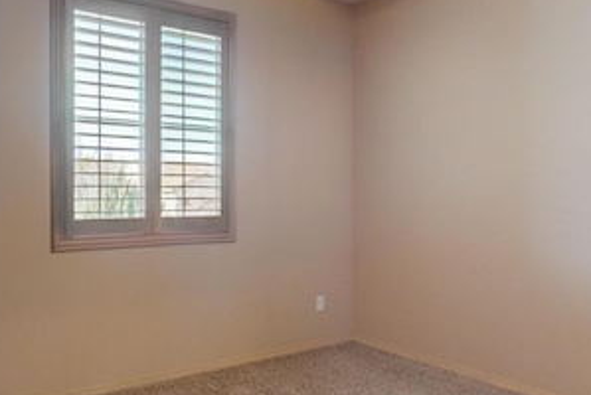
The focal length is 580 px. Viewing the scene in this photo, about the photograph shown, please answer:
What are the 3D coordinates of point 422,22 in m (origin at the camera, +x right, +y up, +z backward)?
(0.84, 1.16, -3.78)

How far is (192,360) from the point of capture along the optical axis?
11.8ft

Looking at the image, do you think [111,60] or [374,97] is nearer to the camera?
[111,60]

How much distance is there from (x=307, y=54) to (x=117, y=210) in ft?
5.64

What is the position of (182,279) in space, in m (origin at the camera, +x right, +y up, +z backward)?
(-0.68, -0.50, -3.56)

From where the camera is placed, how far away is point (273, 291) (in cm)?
395

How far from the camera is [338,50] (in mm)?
4252

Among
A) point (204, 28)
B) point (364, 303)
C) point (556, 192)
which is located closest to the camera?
point (556, 192)

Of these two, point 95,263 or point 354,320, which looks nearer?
point 95,263

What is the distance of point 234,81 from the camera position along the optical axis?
12.3 feet

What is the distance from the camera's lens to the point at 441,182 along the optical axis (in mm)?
3682

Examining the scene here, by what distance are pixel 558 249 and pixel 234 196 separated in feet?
6.42

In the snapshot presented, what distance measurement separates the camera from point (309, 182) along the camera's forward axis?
412 centimetres

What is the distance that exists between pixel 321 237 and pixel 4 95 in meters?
2.20

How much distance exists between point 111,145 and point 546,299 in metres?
2.54

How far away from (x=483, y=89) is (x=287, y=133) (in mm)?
1325

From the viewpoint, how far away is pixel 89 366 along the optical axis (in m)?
3.22

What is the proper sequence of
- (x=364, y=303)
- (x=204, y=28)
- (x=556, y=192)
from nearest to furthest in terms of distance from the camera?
(x=556, y=192) → (x=204, y=28) → (x=364, y=303)

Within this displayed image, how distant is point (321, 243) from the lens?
418 centimetres

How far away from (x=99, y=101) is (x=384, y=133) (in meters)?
1.91

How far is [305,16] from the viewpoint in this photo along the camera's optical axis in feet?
13.4

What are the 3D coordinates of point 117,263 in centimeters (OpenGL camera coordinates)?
(-100, -37, -331)
